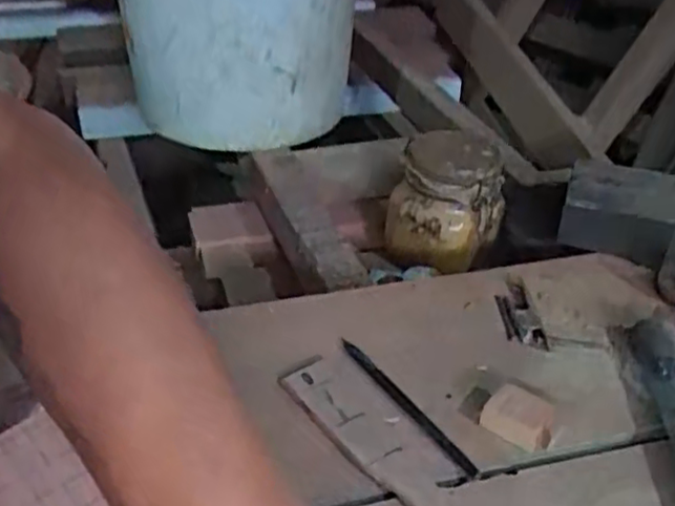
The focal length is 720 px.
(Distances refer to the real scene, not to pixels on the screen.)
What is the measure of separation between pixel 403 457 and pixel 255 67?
0.520 metres

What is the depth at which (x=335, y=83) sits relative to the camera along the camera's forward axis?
881 mm

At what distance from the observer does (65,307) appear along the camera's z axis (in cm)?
26.0

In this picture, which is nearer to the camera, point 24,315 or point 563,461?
point 24,315

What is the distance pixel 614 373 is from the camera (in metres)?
0.513

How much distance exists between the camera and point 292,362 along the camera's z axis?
1.706 ft

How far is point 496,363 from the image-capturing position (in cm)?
51.3

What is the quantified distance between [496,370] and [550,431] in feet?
0.244

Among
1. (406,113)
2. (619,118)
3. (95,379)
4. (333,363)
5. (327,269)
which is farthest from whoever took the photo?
(406,113)

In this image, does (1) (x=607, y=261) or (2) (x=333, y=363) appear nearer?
(2) (x=333, y=363)

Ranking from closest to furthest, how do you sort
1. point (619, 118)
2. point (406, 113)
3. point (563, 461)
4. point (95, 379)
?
1. point (95, 379)
2. point (563, 461)
3. point (619, 118)
4. point (406, 113)

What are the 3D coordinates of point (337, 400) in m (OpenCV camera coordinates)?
(0.000, 0.098, 0.476)

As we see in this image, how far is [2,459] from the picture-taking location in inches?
15.10

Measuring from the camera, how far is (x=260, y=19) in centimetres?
77.9

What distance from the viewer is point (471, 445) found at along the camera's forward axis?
46.3cm

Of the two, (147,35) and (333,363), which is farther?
(147,35)

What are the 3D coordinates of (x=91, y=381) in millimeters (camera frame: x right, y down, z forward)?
(-83, 44, 245)

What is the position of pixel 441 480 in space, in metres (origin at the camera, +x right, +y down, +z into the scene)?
(0.063, 0.138, 0.436)

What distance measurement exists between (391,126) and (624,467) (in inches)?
37.03

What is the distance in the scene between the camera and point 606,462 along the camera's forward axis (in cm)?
45.3

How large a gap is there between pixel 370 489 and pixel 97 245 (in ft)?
0.797

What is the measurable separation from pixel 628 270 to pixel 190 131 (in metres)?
0.525

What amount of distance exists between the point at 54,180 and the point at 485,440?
0.312 metres
